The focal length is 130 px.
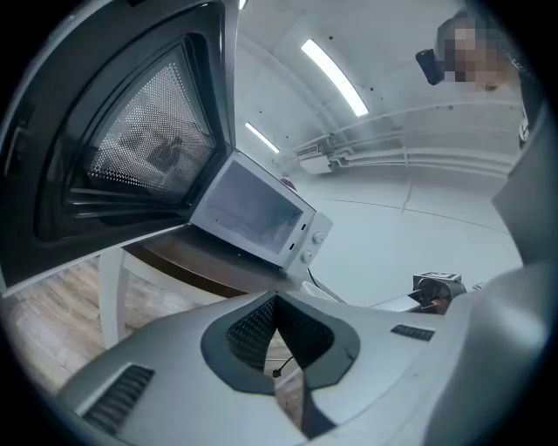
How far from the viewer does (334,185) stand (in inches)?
114.74

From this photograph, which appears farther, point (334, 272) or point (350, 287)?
point (334, 272)

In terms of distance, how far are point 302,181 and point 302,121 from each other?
1.743 m

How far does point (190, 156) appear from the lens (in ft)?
0.586

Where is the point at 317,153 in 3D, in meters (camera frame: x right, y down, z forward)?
(0.909, -1.634, 2.765)

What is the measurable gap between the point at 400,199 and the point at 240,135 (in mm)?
4670

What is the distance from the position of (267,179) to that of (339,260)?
203.5 cm

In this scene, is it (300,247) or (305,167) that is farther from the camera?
(305,167)

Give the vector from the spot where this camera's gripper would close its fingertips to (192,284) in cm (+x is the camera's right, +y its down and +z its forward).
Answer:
(-14.5, 4.3, 6.7)

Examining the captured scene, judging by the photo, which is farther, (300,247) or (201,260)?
(300,247)

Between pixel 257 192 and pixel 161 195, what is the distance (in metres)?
0.273

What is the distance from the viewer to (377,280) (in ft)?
4.676

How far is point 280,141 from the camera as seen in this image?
370.2cm

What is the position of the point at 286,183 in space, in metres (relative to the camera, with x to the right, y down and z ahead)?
(0.029, -0.147, 0.458)

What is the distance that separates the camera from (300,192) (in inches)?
148.36

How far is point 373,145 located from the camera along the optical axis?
2.105m

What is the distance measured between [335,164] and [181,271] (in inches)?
135.64

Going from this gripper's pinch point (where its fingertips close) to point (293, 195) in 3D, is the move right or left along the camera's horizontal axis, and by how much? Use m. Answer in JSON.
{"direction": "right", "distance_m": 0.040}

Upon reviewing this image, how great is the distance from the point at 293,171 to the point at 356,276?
403.3 cm

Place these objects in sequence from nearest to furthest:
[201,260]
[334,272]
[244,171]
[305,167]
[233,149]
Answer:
1. [201,260]
2. [233,149]
3. [244,171]
4. [334,272]
5. [305,167]

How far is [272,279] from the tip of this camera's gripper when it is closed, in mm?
251

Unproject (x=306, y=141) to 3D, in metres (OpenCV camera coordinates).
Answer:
(0.769, -2.276, 3.228)

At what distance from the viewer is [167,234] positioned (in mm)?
212

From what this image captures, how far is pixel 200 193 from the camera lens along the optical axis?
28.8 cm

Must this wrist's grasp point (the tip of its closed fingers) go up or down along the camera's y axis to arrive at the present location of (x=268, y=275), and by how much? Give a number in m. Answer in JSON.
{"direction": "down", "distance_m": 0.091}

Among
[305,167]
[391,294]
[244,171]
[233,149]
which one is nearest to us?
[233,149]

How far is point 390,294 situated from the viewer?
1.221 meters
